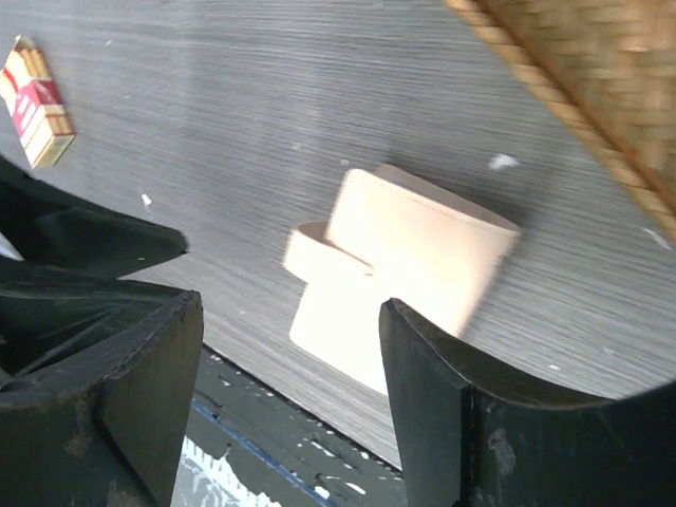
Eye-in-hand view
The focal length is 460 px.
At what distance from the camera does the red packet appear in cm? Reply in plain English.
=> The depth is 39.3 cm.
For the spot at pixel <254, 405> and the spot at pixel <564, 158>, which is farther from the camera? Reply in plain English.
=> The spot at pixel <254, 405>, by depth.
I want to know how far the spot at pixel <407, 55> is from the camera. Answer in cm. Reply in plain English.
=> 22.2 cm from the camera.
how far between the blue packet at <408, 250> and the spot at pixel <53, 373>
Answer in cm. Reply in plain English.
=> No blue packet in view, so I can't say.
